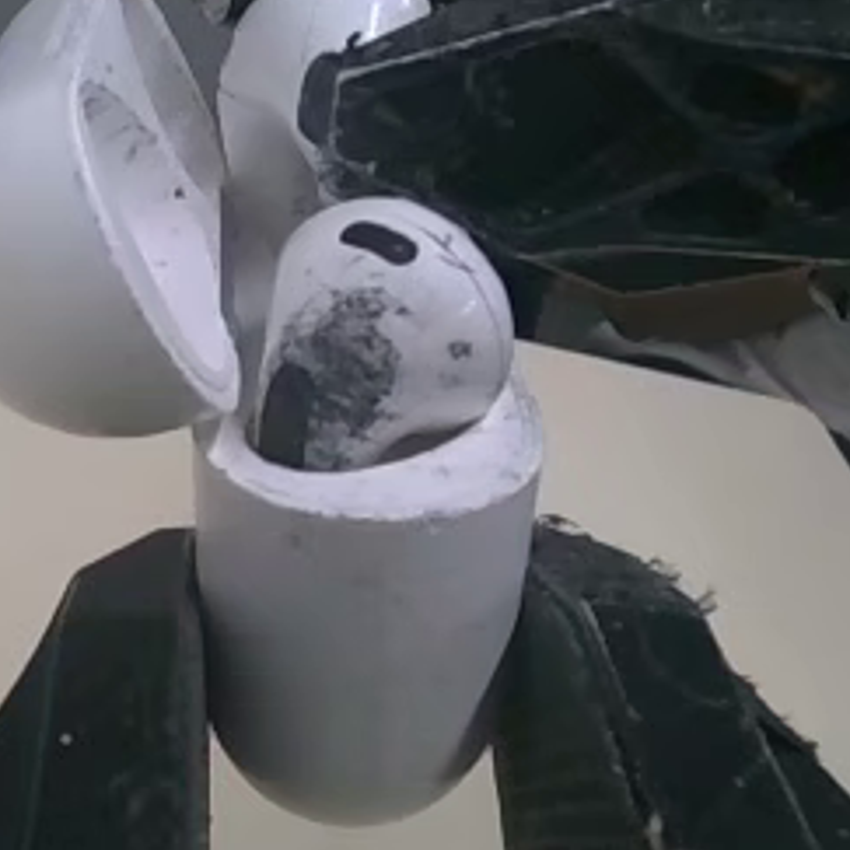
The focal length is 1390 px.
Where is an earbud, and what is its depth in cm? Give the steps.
Location: (386, 327)
Endpoints: (373, 468), (407, 205)
Size in pixels = √((407 - 373)² + (468 - 205)²) = 265 px
Physical size ≈ 1.5 cm
Depth = focal length × physical size / size in pixels = 1390 × 1.5 / 265 = 7.9 cm
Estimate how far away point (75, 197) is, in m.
0.072
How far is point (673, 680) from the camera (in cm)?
7.2
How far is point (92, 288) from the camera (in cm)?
7.3
